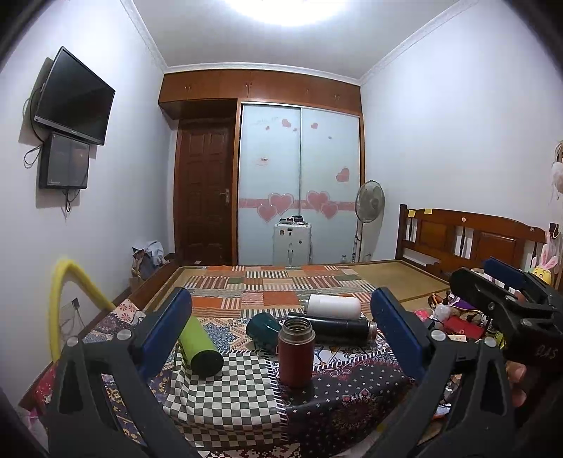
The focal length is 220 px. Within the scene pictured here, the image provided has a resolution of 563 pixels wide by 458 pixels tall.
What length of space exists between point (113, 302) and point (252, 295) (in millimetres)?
1245

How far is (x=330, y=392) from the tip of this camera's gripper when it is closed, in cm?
30.5

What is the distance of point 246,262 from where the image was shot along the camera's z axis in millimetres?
2470

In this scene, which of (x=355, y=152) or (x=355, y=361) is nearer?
(x=355, y=361)

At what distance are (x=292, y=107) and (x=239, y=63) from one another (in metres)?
0.908

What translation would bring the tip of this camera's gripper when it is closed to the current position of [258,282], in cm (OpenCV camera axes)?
(-14.8, 31.4, 119.2)

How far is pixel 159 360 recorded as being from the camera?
0.069 meters

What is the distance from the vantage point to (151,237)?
87.91 inches

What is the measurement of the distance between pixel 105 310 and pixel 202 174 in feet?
7.274

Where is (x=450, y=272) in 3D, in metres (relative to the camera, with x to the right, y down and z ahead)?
(1.221, 0.329, 1.188)

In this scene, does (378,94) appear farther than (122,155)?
Yes

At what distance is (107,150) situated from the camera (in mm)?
1205

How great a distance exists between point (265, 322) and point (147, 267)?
1.833 m

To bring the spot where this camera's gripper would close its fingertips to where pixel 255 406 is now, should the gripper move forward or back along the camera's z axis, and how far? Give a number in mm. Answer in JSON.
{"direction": "forward", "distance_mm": 126}

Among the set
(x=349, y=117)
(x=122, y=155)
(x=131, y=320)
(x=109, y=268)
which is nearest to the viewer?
(x=131, y=320)

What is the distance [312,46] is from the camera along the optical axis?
1697 mm

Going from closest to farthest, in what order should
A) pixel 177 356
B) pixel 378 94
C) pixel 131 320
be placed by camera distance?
pixel 177 356 → pixel 131 320 → pixel 378 94

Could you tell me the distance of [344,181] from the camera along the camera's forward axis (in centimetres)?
251.8

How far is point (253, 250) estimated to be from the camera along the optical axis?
246.6 cm

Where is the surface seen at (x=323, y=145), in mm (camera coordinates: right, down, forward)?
(503, -969, 2426)

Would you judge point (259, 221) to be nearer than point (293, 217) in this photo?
No

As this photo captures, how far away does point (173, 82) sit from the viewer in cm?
199.1

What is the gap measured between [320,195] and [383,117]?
1185 millimetres

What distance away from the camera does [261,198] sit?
7.921 ft

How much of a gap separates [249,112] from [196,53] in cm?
101.8

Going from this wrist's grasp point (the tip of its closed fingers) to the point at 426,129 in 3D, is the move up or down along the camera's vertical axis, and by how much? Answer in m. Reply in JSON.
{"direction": "up", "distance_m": 0.851}

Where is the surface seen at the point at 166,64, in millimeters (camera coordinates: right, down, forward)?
(-1414, -2001, 1811)
